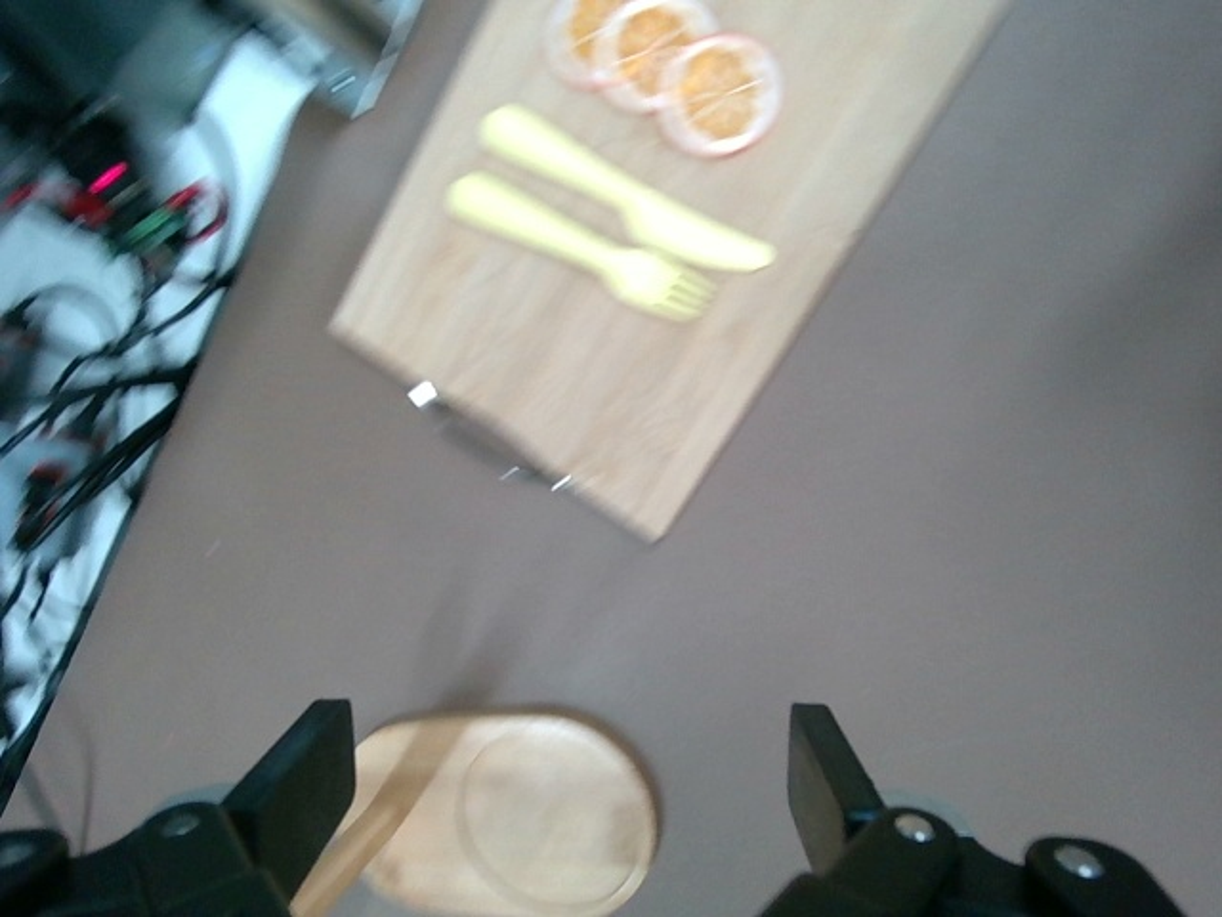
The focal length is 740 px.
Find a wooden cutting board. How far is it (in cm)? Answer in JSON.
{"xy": [621, 400], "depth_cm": 41.9}
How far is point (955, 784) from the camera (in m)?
0.416
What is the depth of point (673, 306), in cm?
40.4
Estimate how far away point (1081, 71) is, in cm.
36.6
